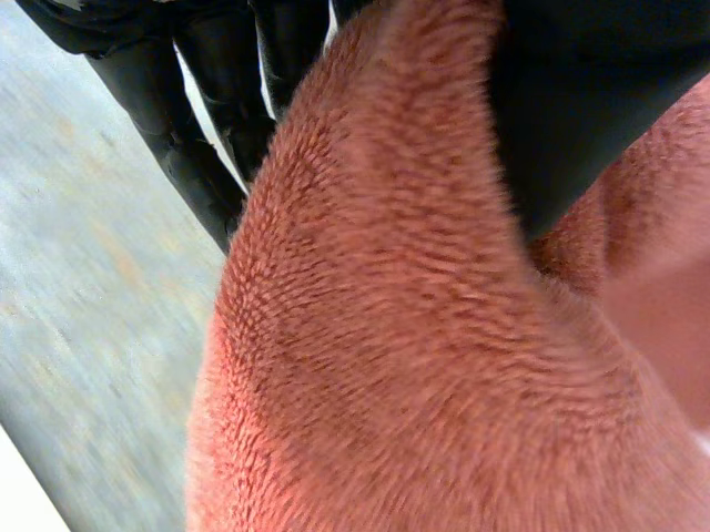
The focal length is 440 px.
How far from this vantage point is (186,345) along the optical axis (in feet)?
1.765

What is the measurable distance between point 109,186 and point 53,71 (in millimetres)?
168

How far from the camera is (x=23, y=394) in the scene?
0.523m

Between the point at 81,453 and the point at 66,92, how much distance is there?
456 millimetres

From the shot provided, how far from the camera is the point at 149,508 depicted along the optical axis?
20.37 inches

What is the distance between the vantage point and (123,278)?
543mm

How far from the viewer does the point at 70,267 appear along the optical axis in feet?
1.775

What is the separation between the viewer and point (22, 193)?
1.780 ft

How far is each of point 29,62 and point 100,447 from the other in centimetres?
49.5

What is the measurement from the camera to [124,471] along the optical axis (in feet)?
1.704

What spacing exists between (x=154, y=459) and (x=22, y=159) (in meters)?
0.411

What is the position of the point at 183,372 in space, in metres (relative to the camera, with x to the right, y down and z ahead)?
(-0.212, 0.127, 0.534)

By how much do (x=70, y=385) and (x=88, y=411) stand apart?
0.129 ft

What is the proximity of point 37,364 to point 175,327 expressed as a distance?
17.2 centimetres

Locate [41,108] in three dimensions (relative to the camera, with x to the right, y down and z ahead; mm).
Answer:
(-403, -207, 552)

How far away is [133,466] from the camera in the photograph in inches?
20.49

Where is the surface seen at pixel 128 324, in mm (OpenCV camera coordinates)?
(-283, 68, 537)

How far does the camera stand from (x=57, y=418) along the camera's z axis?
522mm
